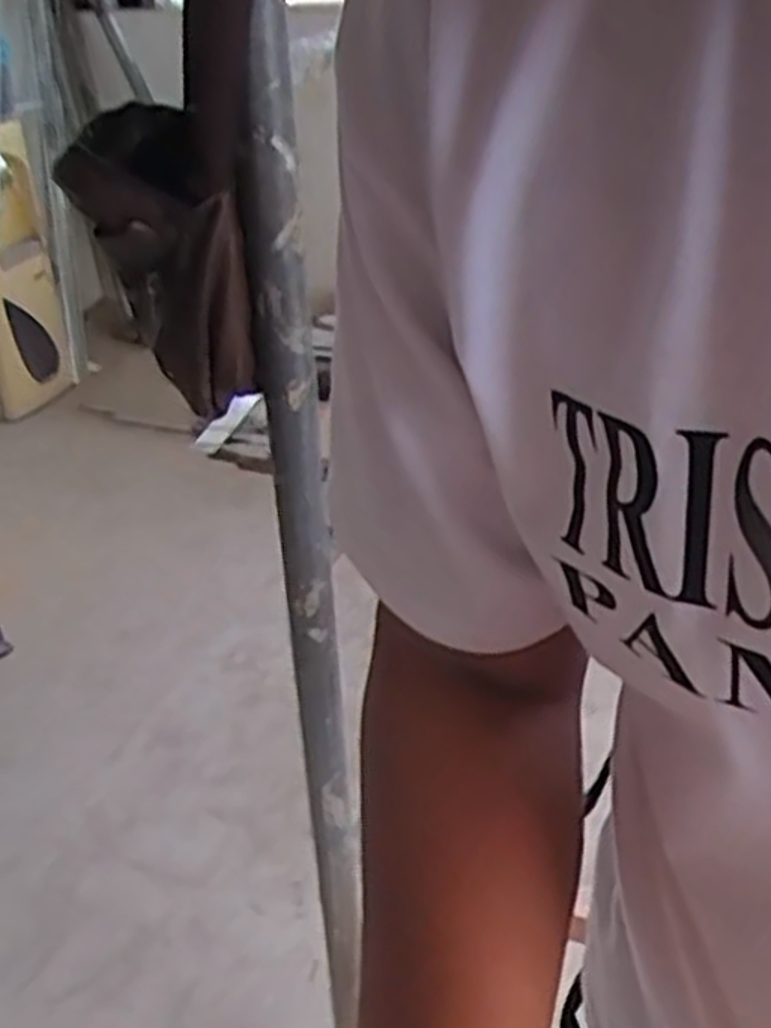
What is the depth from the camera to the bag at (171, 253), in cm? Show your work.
Opposite edges: (101, 112), (256, 390)
True size parallel to the image plane ≈ 23.6 cm
Apparent size = √((256 − 101)² + (390 − 112)²) = 318 px
Focal length ≈ 1010 px
Depth = focal length × true size / apparent size = 1010 × 23.6 / 318 = 75.0 cm
